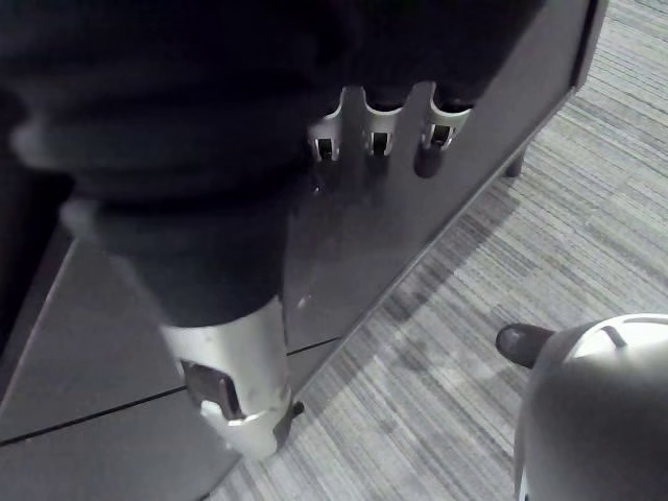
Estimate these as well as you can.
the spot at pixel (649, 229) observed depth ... 0.48 m
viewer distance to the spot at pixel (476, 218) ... 0.60 m
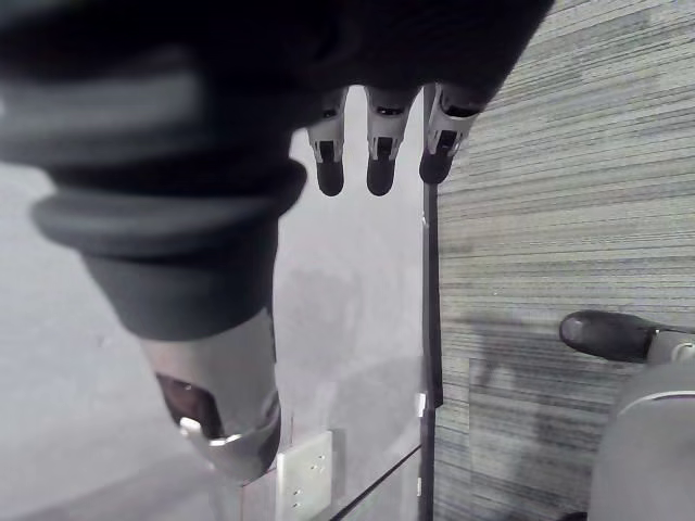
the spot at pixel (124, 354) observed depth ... 0.22 m
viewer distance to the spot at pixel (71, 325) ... 0.20 m
